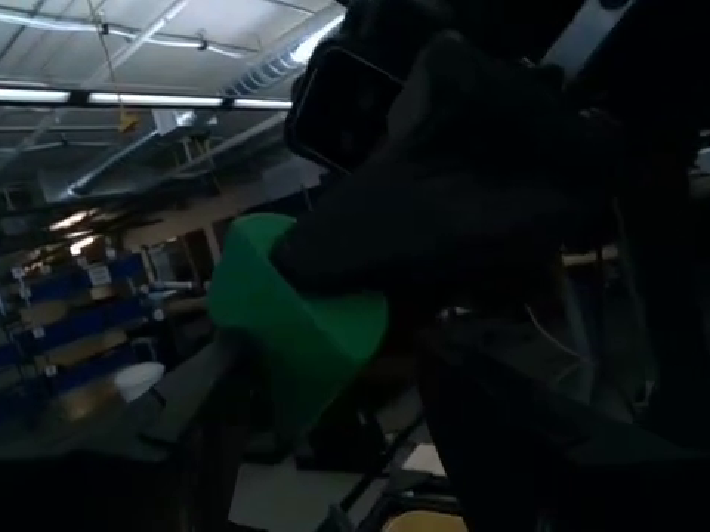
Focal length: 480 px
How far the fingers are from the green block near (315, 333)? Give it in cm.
About 2.2 cm.
